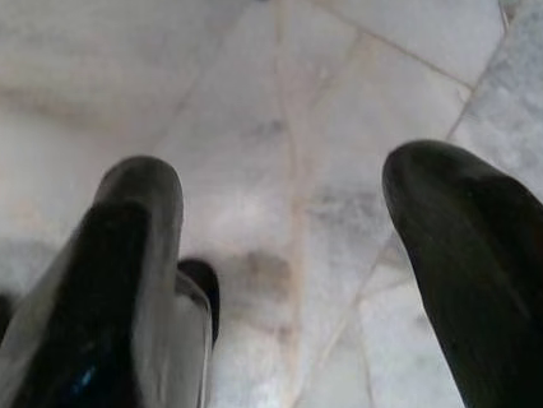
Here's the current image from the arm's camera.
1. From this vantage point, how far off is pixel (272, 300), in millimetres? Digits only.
653
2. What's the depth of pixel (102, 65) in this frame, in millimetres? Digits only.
655
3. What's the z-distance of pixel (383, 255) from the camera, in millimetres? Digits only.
661
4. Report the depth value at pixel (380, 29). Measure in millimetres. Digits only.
680
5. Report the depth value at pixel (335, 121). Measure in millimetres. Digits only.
667
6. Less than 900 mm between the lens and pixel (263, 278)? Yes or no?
Yes.
